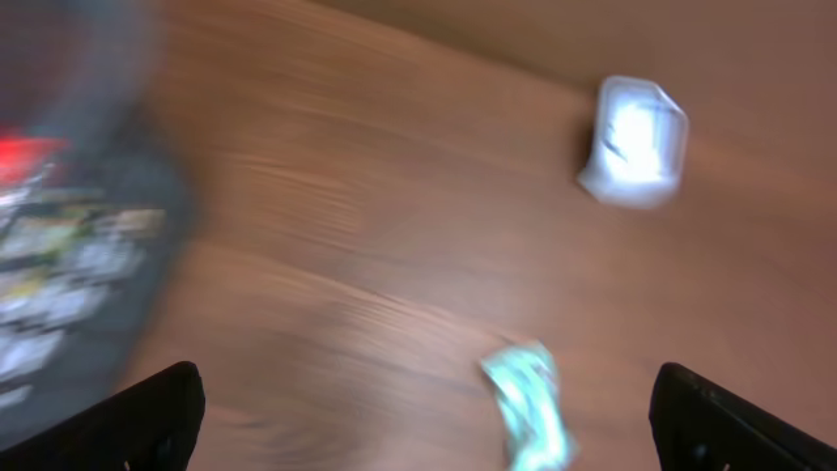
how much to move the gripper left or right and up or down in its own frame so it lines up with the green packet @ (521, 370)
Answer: right by 4.7 inches, then down by 11.4 inches
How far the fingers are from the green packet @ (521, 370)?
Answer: about 17.3 inches
